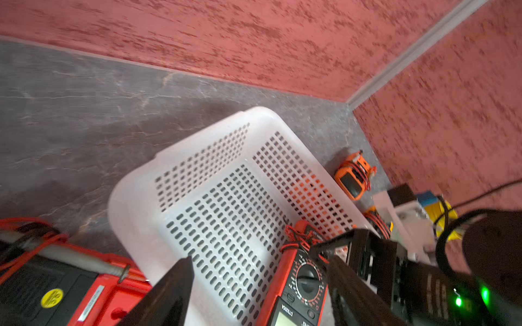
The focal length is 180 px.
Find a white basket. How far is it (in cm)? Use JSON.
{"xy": [209, 203], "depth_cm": 30.2}
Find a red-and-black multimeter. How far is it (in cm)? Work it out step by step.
Position in the image: (296, 294)
Opposite edges: (270, 284), (324, 297)
Apparent size = sqrt((324 - 270)**2 + (297 - 284)**2) = 56 px
Physical size ~ 8.8 cm
Depth = focal length * physical size / apparent size = 180 * 8.8 / 56 = 28.3 cm
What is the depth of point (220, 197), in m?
0.317
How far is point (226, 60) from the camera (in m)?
0.443
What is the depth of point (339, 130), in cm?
63.1
